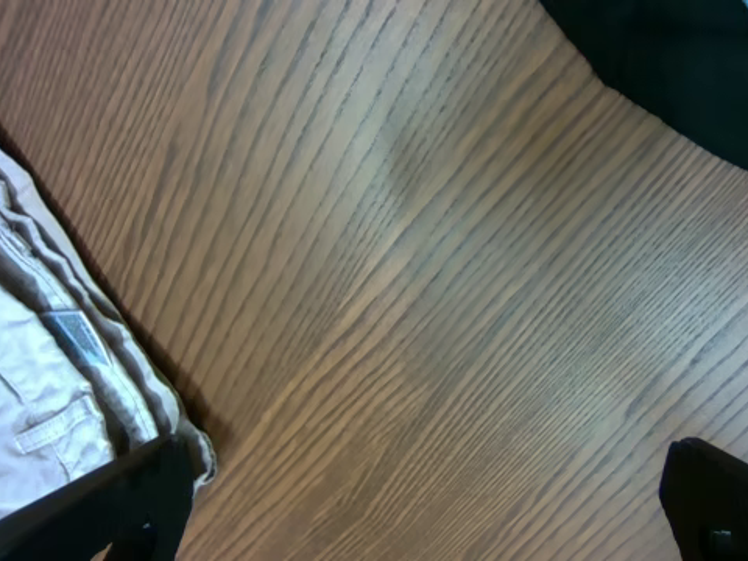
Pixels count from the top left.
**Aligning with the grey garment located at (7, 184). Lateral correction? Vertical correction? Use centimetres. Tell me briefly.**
Go 23.2 cm left and 0.4 cm up.

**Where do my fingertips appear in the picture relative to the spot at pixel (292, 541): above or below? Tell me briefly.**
In the picture, the fingertips are above the spot at pixel (292, 541).

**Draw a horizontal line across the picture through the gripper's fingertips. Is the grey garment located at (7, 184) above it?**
Yes.

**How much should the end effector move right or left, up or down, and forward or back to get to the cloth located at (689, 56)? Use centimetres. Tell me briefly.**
Move 11.3 cm right, 6.8 cm up and 16.7 cm forward.

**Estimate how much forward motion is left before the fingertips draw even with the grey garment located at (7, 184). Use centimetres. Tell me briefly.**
19.8 cm in the pointing direction.

